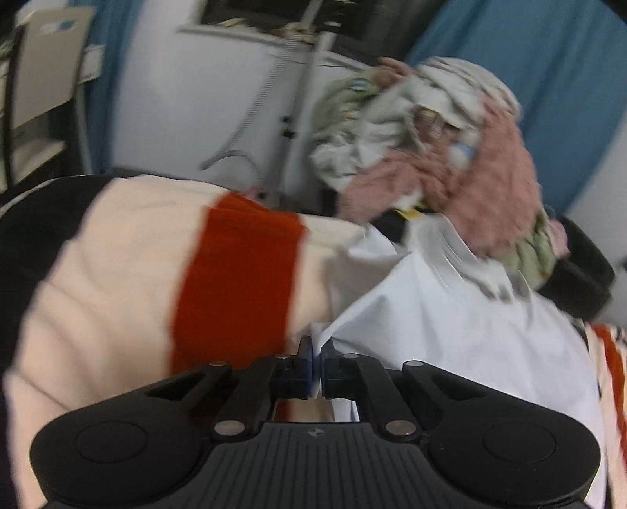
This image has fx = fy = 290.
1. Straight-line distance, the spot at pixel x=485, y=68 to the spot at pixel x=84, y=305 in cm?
152.2 cm
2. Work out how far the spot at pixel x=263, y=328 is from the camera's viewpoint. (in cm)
20.9 cm
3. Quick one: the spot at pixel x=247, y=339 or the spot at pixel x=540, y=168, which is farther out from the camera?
the spot at pixel x=540, y=168
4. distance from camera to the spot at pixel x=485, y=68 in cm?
90.7 cm
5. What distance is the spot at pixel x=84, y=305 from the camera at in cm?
15.4 cm
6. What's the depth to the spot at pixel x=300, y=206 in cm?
131.8 cm
